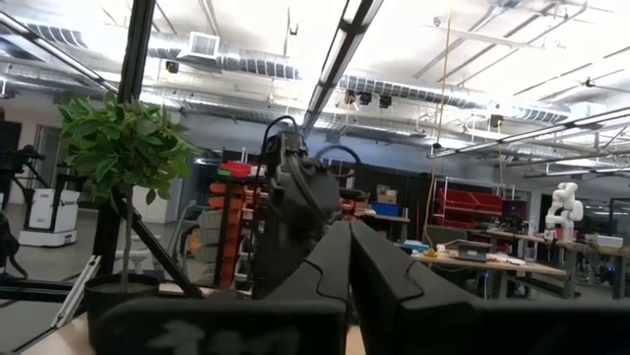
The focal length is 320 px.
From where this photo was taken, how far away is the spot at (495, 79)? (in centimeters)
402.6cm

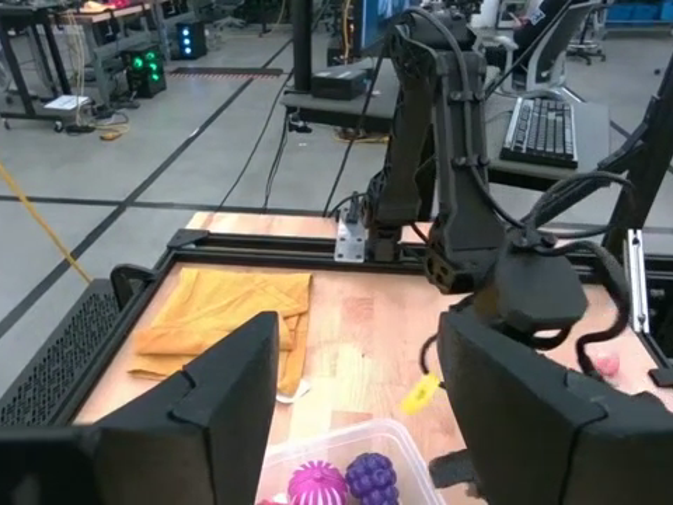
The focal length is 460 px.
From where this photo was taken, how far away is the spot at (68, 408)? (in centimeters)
51.5cm

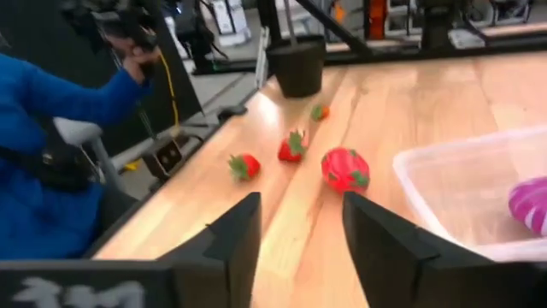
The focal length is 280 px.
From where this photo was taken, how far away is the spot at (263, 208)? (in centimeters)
31.5cm

